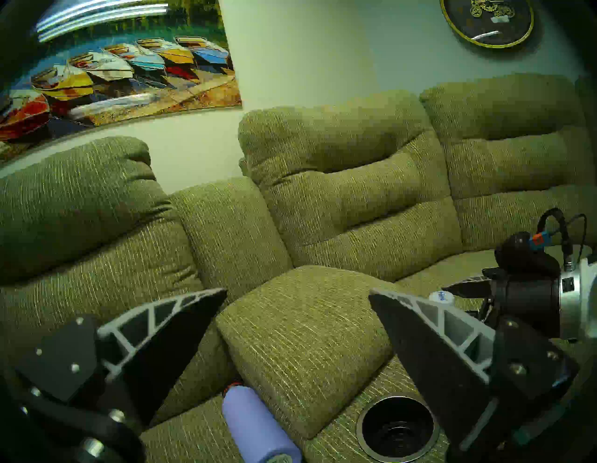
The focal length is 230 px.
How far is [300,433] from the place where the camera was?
0.268 m

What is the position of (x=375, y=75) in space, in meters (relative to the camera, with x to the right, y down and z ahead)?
(0.573, -1.120, 1.510)

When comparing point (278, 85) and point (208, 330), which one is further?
point (278, 85)

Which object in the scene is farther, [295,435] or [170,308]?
[295,435]

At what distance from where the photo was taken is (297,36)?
1.133 meters

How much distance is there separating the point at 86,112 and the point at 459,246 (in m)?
1.461

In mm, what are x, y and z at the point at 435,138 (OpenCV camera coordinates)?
(520, -346, 794)

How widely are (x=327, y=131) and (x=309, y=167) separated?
132 millimetres

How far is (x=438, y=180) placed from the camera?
76.3 centimetres

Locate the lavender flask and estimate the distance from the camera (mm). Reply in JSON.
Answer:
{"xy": [258, 426], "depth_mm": 286}

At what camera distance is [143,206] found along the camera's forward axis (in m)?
0.478

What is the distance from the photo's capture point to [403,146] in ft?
2.619

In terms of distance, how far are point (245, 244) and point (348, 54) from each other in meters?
1.469

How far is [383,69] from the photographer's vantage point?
1.441m

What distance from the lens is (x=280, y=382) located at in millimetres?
292

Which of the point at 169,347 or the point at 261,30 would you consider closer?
the point at 169,347

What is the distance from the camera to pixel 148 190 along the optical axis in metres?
0.501

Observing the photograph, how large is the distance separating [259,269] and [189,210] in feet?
0.877
